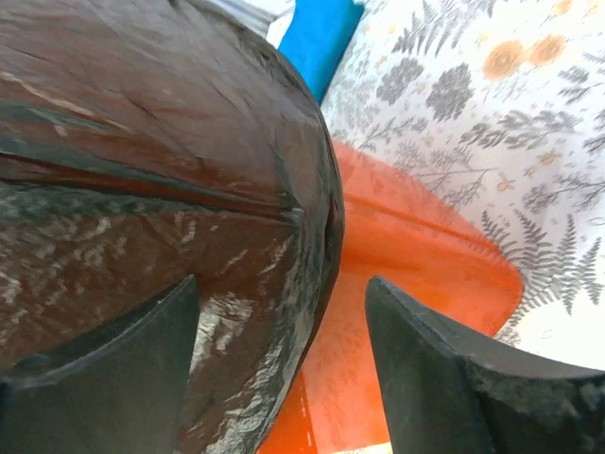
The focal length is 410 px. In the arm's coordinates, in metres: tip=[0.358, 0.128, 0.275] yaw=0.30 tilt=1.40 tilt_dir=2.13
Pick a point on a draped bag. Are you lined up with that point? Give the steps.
Draped bag: pixel (115, 189)
Spot straight below the gripper: (601, 335)
Gap right in the picture ~ -0.006 m
Gap up in the picture ~ 0.024 m
Picture right, in the arm's axes = (cos(yaw), sin(yaw)) = (cos(0.30), sin(0.30)) = (0.955, 0.296)
Picture up, in the arm's axes = (-sin(yaw), cos(yaw)) = (-0.296, 0.955)
Move = gap right * picture right + gap up * picture up = -0.006 * (0.955, 0.296) + 0.024 * (-0.296, 0.955) = (-0.013, 0.021) m
New position = tip + move = (0.358, 0.128) + (-0.013, 0.021) = (0.345, 0.149) m
Distance to move = sqrt((-0.013)**2 + 0.021**2) = 0.025 m
Lined up (within 0.02 m)? 0.025 >= 0.02, so no
